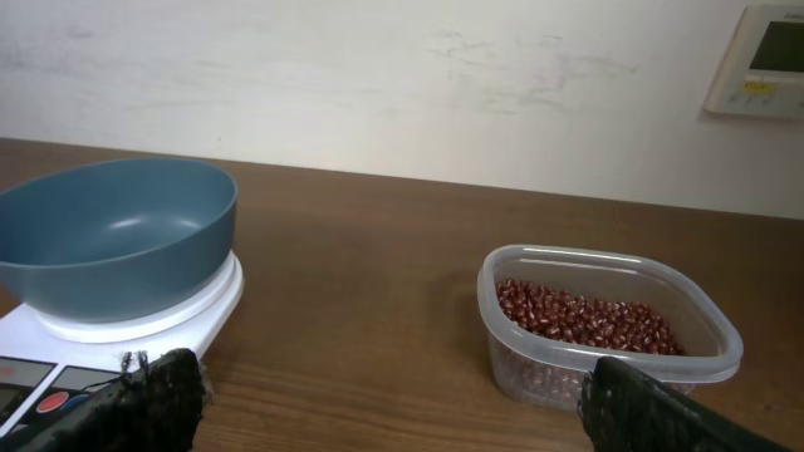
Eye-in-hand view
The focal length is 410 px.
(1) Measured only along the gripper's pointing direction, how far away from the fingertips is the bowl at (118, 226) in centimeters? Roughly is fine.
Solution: 26 centimeters
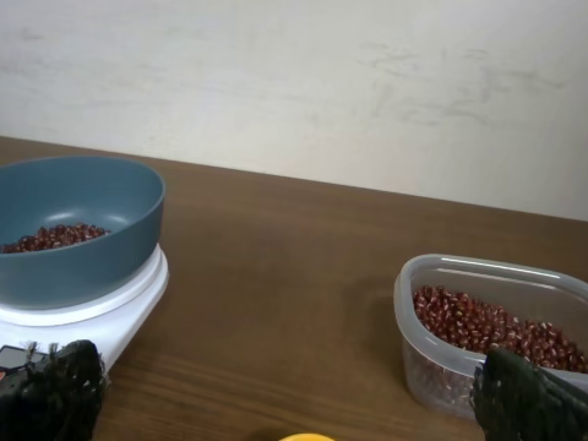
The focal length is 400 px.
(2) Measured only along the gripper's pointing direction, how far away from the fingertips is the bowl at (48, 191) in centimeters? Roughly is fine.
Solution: 28 centimeters
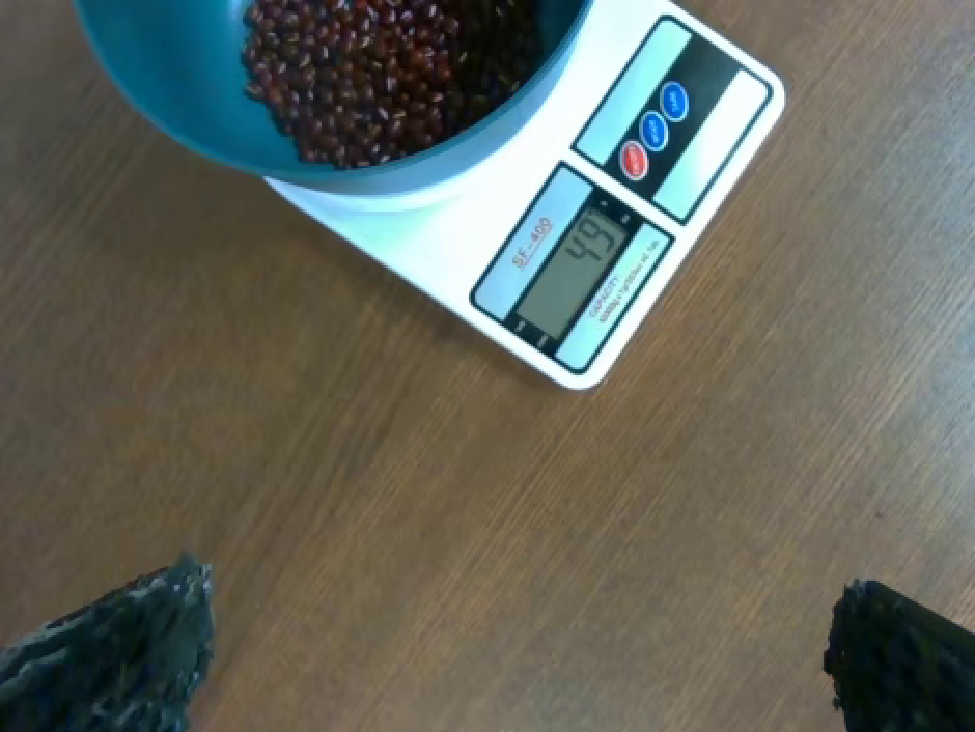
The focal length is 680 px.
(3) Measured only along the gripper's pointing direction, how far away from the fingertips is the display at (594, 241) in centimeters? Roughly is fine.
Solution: 20 centimeters
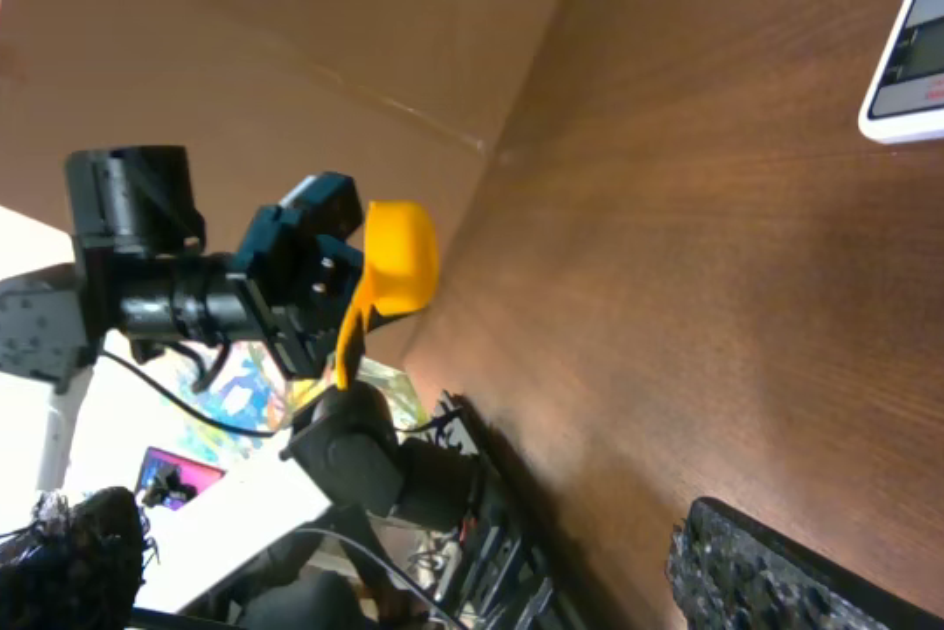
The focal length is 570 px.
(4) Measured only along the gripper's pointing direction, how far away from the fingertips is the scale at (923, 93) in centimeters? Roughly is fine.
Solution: 16 centimeters
